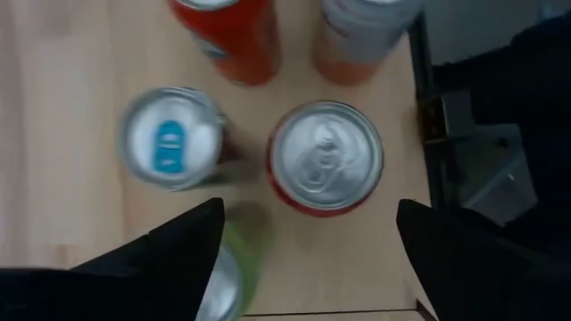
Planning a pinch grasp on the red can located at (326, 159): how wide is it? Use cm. 5.9 cm.
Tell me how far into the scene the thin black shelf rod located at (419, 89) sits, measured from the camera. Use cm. 31.1 cm.
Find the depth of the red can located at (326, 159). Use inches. 5.9 in.
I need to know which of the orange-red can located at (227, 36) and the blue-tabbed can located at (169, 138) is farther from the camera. The orange-red can.
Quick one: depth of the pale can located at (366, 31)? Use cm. 17.2 cm.
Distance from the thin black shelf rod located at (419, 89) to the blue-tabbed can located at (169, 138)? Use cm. 27.1 cm.
